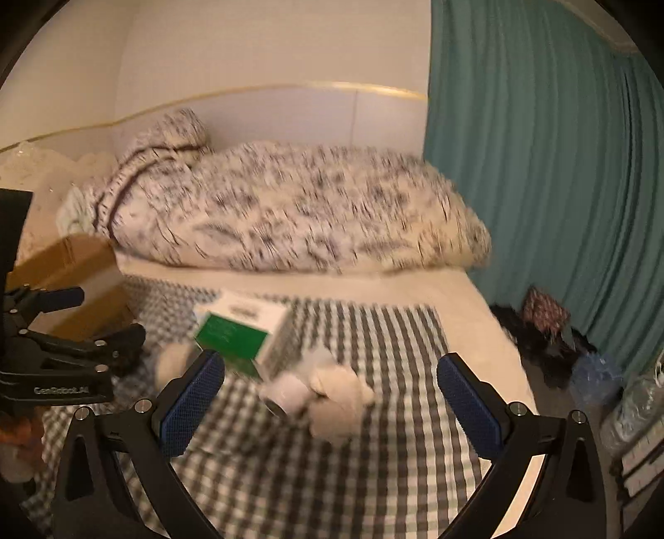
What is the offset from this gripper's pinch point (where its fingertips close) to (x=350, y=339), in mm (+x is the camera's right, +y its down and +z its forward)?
(26, 50, 226)

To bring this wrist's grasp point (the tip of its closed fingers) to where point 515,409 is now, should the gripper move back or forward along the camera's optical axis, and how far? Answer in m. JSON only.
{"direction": "back", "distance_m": 0.066}

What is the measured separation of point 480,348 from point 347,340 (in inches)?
8.36

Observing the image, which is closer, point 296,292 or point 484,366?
point 484,366

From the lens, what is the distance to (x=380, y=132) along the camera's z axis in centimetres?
102.5

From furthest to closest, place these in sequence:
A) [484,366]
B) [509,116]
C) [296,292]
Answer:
[509,116]
[296,292]
[484,366]

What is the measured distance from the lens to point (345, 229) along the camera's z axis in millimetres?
524

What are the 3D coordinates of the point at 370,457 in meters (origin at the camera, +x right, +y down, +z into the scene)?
(0.039, 0.177, 0.206)

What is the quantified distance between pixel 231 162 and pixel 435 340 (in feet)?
2.168

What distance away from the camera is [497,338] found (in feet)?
1.194

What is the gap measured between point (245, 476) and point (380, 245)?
474 mm

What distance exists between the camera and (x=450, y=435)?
212 mm

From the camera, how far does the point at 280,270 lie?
0.534 m

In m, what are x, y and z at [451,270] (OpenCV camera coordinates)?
(0.300, -0.019, 0.595)

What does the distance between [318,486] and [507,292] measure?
1.647 m

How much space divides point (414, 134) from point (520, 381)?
109.5 centimetres

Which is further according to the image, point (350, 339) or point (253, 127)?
point (253, 127)

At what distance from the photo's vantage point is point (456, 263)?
1.930ft

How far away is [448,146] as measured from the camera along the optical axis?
1031 mm

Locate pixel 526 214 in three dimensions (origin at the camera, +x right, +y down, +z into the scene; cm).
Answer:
(108.5, -35.5, 109.3)

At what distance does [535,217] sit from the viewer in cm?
108.6

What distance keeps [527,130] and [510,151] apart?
0.187m

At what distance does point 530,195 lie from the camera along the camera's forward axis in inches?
40.89

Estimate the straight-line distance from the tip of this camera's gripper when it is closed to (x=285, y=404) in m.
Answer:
0.149

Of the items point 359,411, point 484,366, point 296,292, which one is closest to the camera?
point 359,411

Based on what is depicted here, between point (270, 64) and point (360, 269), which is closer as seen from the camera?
point (360, 269)

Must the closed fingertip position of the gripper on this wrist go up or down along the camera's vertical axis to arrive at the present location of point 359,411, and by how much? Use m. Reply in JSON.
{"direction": "down", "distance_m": 0.089}
